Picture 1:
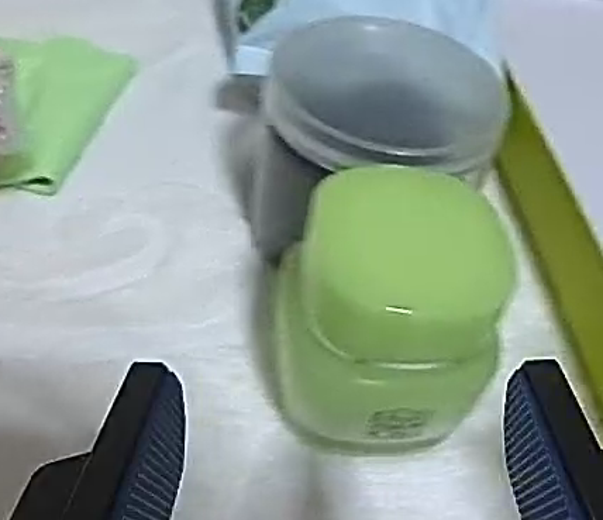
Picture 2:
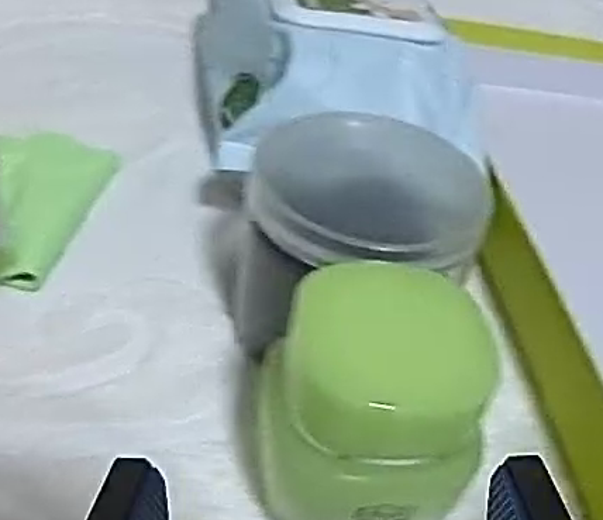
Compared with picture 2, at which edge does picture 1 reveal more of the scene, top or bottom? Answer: bottom
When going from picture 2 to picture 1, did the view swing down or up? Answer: down
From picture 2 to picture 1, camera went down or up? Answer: down
